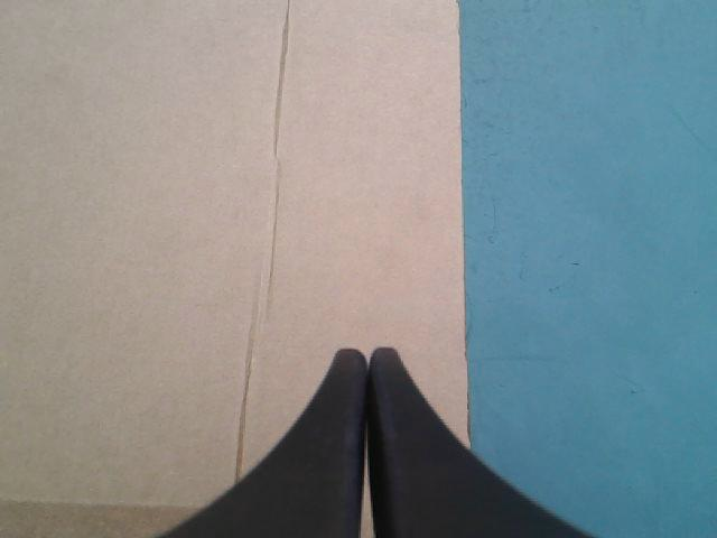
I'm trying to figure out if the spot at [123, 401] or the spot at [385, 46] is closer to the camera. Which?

the spot at [123, 401]

